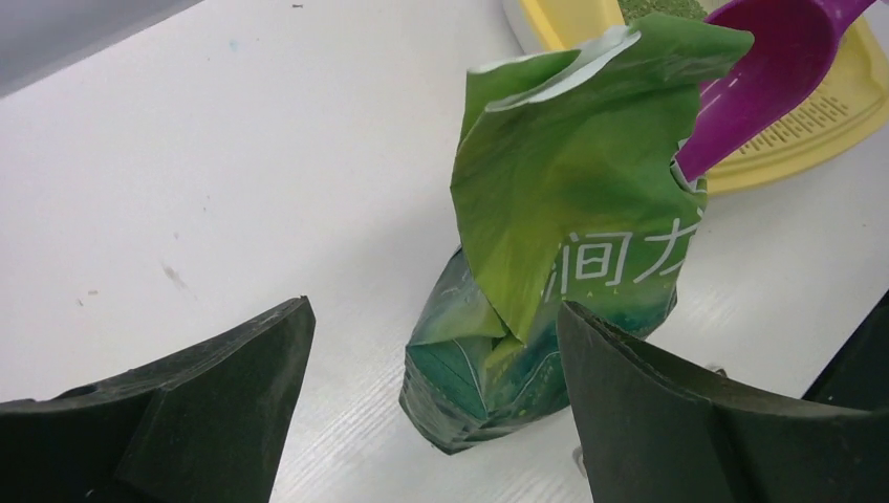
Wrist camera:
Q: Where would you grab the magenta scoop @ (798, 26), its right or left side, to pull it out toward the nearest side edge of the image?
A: right
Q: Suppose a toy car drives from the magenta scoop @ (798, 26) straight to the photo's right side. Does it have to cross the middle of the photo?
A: no
